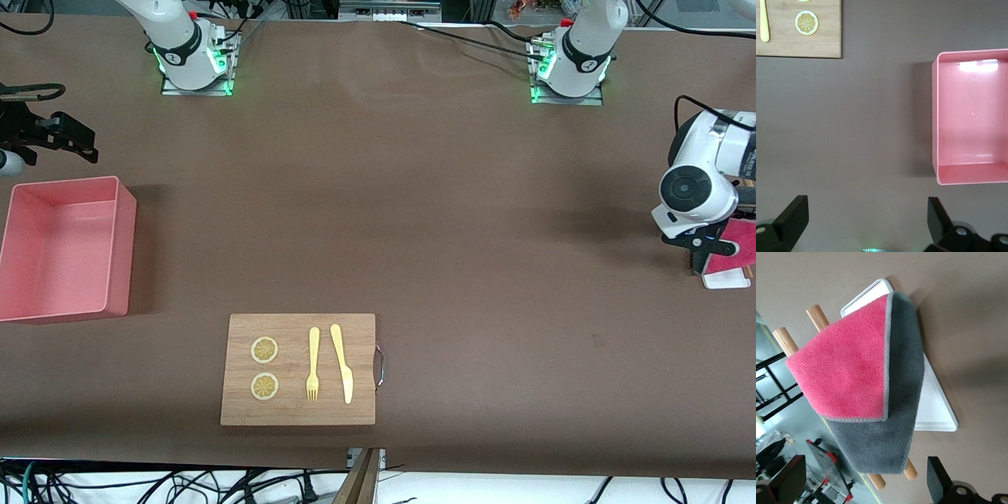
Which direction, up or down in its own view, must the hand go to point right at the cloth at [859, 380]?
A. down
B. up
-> B
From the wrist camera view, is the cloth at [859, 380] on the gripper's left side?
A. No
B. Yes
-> B
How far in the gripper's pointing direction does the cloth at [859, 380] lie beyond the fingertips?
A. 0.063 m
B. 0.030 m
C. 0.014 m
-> A
